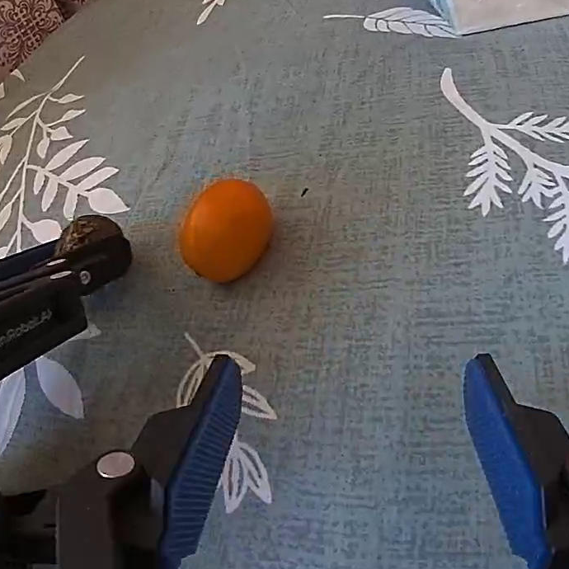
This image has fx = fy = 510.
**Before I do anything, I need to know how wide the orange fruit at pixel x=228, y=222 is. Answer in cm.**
It measures about 3.5 centimetres.

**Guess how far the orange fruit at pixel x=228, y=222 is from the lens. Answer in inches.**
Its depth is about 7.8 inches.

